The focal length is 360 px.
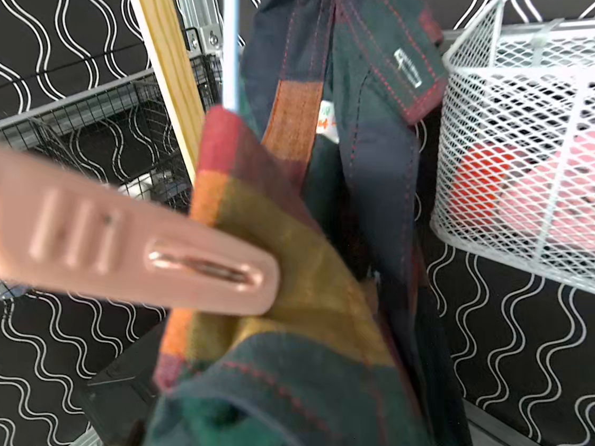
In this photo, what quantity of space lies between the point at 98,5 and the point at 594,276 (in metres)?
0.506

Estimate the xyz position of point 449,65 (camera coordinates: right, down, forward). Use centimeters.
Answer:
(8.1, -8.0, 20.7)

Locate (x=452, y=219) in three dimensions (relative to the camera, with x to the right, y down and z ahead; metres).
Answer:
(0.100, -0.002, 0.246)

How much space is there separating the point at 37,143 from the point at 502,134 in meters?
0.423

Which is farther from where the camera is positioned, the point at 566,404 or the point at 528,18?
the point at 566,404

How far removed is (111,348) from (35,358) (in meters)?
0.103

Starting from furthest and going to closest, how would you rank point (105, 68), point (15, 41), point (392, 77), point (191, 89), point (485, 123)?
point (105, 68)
point (15, 41)
point (191, 89)
point (485, 123)
point (392, 77)

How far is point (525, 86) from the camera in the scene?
191 millimetres

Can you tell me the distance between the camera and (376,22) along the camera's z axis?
167 millimetres

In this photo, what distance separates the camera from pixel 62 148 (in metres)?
0.389

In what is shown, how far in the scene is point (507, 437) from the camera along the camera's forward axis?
430 millimetres

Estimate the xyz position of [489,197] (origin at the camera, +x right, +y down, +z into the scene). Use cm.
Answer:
(11.2, -1.3, 22.4)

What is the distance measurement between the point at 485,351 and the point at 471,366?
0.115ft

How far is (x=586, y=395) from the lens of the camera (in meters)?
0.386

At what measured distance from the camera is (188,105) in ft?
0.884

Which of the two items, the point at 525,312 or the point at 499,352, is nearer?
the point at 525,312

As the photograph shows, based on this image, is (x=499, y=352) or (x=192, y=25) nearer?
(x=499, y=352)

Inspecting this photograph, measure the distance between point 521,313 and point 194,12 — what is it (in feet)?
1.716

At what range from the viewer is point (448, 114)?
221 millimetres

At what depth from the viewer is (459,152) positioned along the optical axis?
0.227m

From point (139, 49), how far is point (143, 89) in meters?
0.052

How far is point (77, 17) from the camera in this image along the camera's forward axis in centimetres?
38.5

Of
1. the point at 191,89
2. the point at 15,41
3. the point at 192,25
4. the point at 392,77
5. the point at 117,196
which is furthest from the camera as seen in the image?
the point at 192,25
